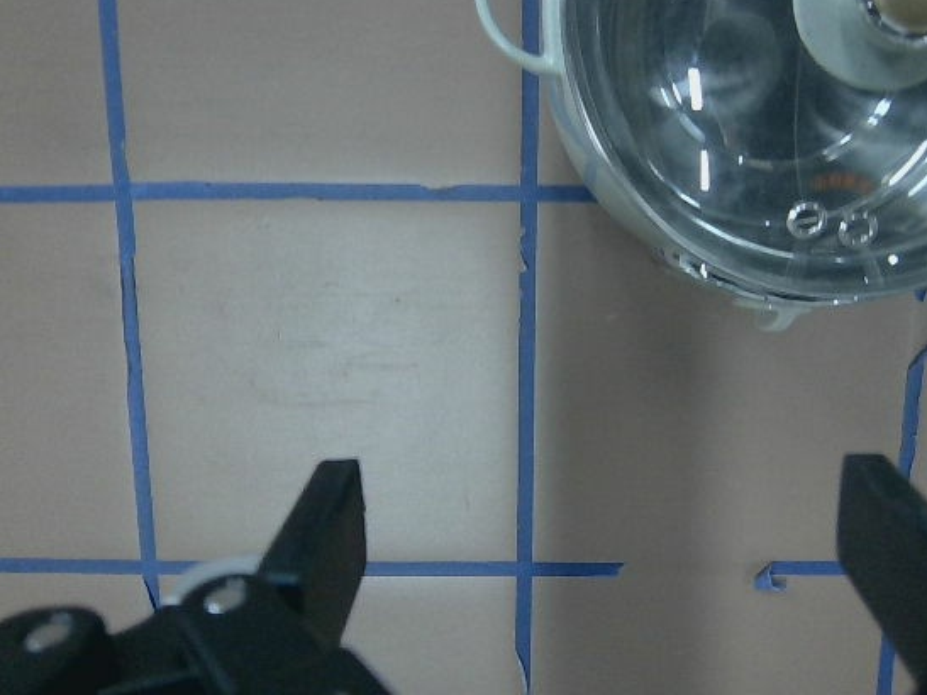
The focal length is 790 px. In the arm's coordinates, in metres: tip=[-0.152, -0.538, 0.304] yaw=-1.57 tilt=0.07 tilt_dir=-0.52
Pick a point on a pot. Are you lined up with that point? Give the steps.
Pot: at (802, 222)
Where the gripper would land: (556, 272)
Offset right in the image ~ 0.102 m
Offset up in the image ~ 0.037 m
Image right, in the arm's axes = (cos(yaw), sin(yaw)) = (cos(-1.57), sin(-1.57)) = (0.001, -1.000)
Image up, in the arm's axes = (-sin(yaw), cos(yaw)) = (1.000, 0.001)
Move = offset right * image right + offset up * image up = 0.102 * (0.001, -1.000) + 0.037 * (1.000, 0.001) = (0.037, -0.102) m
Target = tip + move = (-0.152, -0.538) + (0.037, -0.102) = (-0.115, -0.640) m
Distance to move = sqrt(0.037**2 + (-0.102)**2) = 0.109 m
Lined up (within 0.02 m)? 0.109 >= 0.02, so no
